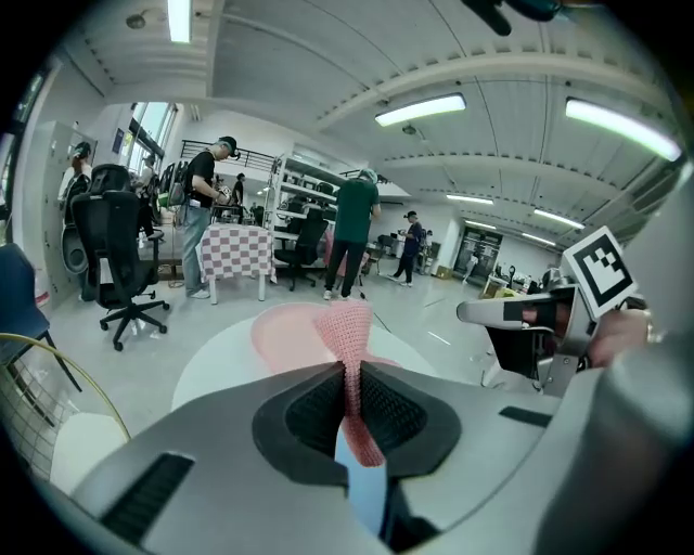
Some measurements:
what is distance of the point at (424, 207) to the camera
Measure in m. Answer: 5.488 m
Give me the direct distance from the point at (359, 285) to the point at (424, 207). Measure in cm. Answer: 464.0 cm
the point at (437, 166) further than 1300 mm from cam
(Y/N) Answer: Y
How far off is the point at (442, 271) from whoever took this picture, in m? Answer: 5.489 m
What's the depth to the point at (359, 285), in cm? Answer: 287.4 cm
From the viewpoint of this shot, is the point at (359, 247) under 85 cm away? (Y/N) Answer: N
